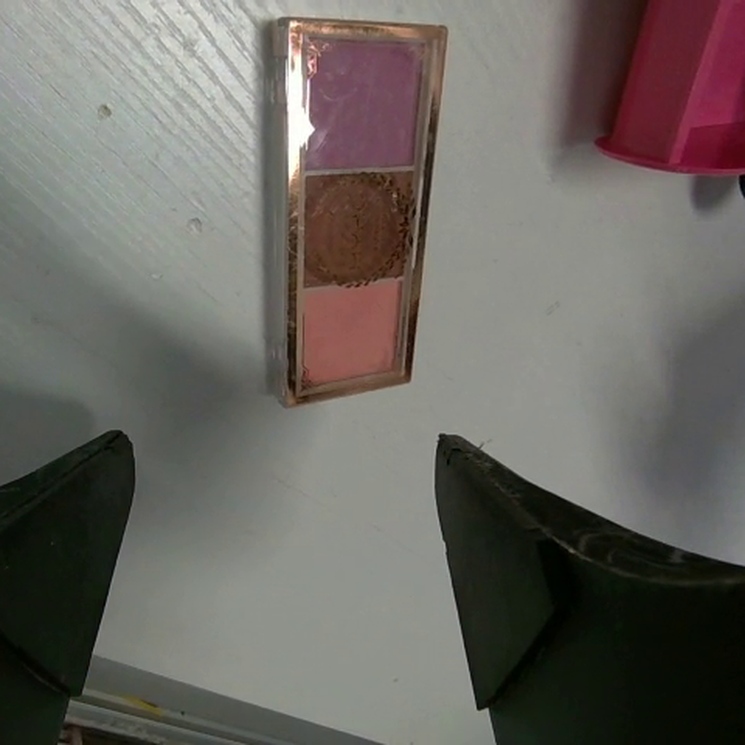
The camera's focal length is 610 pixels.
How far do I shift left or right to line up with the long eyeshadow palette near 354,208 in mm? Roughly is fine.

Right 19 millimetres.

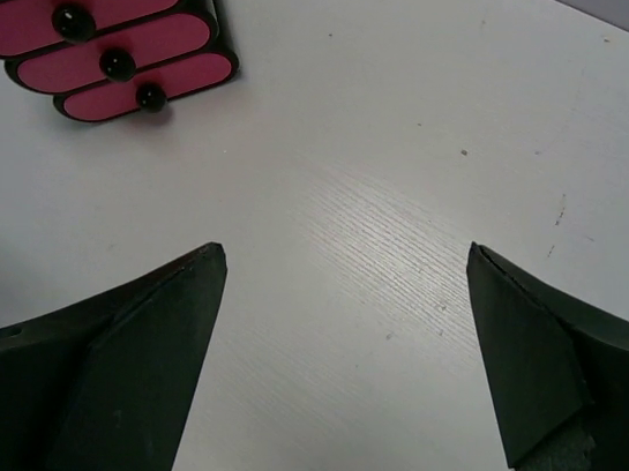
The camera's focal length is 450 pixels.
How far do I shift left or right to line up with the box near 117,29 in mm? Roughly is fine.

Left 215 millimetres.

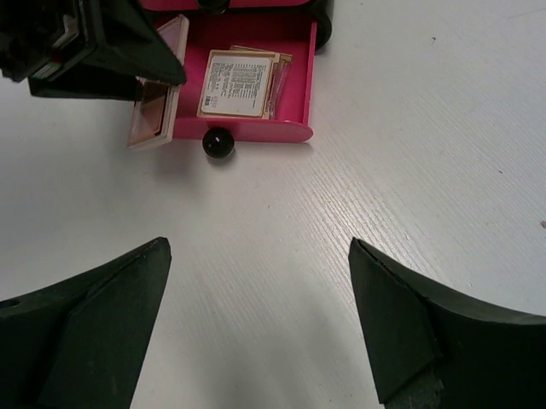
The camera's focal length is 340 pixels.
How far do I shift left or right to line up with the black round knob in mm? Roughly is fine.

Left 47 millimetres.

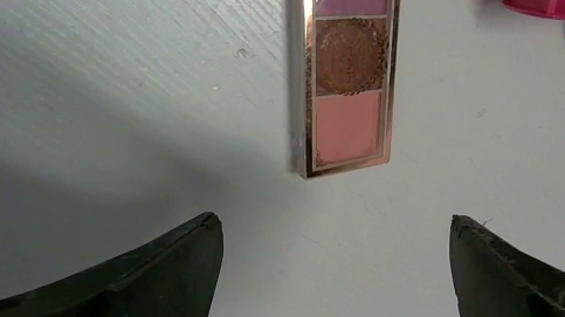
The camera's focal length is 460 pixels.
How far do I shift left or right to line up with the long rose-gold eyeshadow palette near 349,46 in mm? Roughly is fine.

Right 4 millimetres.

